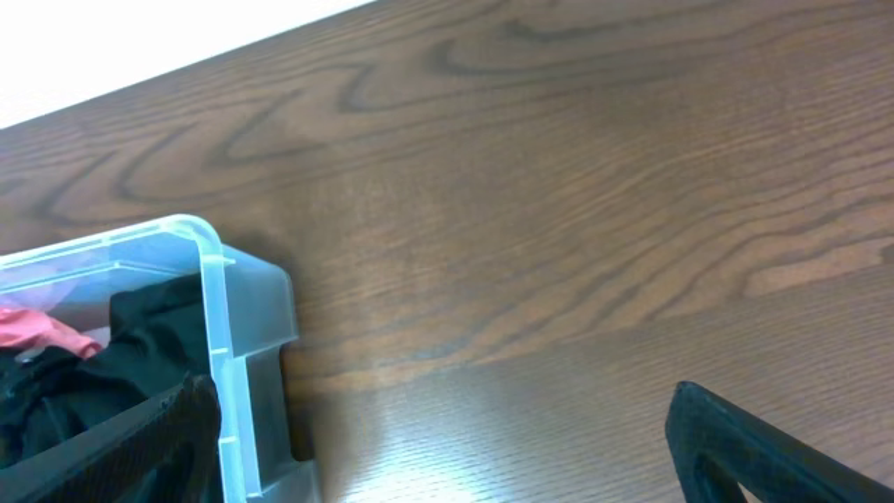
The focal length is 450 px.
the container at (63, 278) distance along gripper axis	20.5 centimetres
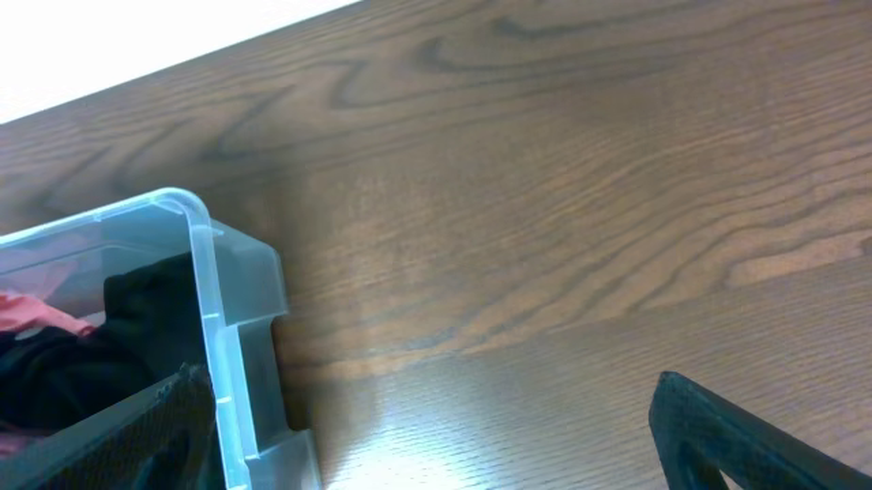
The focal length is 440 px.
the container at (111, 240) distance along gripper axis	21.5 centimetres
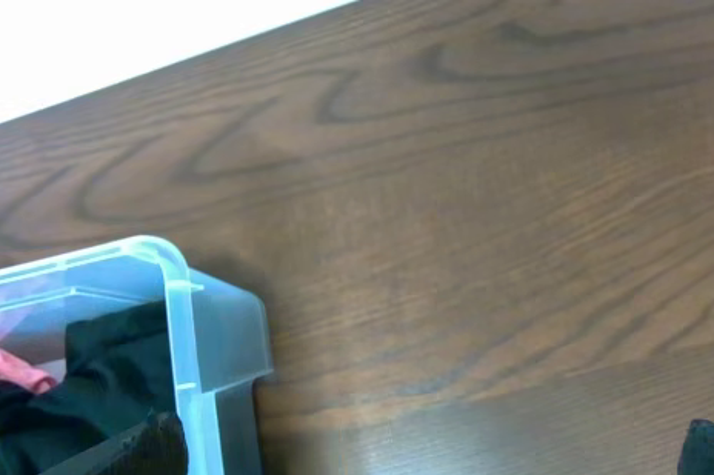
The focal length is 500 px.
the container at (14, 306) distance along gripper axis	20.2 centimetres
